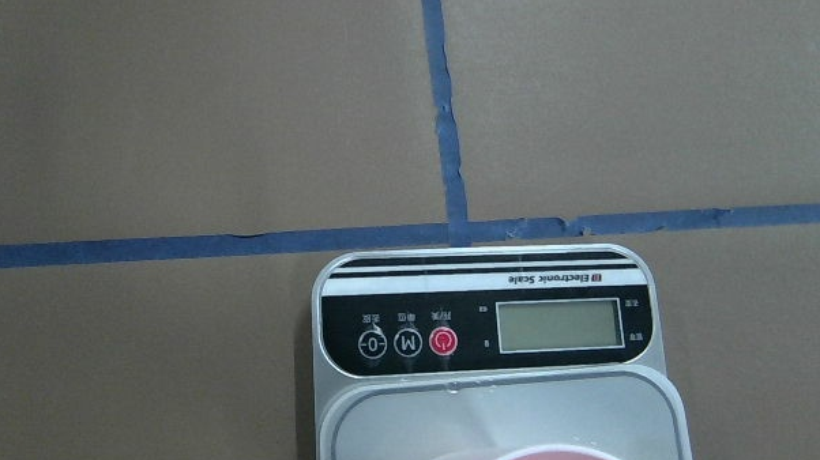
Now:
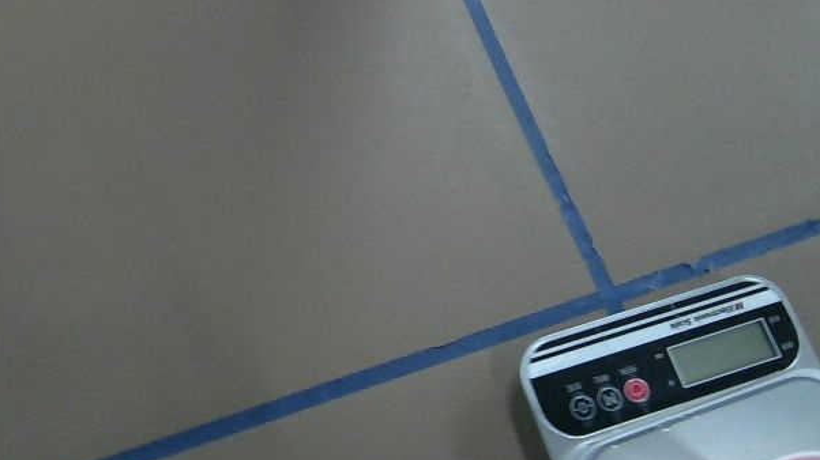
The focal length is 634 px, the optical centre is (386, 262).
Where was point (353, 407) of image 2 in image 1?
[113, 277]
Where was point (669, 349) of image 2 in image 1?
[498, 304]
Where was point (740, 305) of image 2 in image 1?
[598, 277]
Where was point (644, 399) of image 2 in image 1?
[449, 353]
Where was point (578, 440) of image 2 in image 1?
[353, 379]
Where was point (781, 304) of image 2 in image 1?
[645, 288]
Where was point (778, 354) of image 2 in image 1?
[622, 343]
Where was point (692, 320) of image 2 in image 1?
[536, 279]
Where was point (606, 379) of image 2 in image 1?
[413, 319]
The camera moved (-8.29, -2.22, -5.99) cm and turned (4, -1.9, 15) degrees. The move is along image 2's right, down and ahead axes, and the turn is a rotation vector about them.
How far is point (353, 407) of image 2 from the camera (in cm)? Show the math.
Match in image 1: (113, 277)
Lens distortion: small
Without the rotation = (113, 277) rotated by (-4, 1.9, -15) degrees = (154, 388)
Shift in x = 154 - 353 = -199 px
Pixels from centre = 154 - 386 = -232 px
Depth = (focal length * move right - pixels from centre * move ahead) / shift = (634 * (-8.29) - (-232) * (-5.99)) / (-199) = (-5255.86 - 1389.68) / (-199) = -6645.54 / (-199) = 33.4 cm
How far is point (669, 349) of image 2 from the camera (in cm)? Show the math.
Match in image 1: (498, 304)
Lens distortion: small
Without the rotation = (498, 304) rotated by (-4, 1.9, -15) degrees = (533, 315)
Shift in x = 533 - 669 = -136 px
Pixels from centre = 533 - 386 = 147 px
Depth = (focal length * move right - pixels from centre * move ahead) / shift = (634 * (-8.29) - 147 * (-5.99)) / (-136) = (-5255.86 - (-880.53)) / (-136) = -4375.33 / (-136) = 32.2 cm
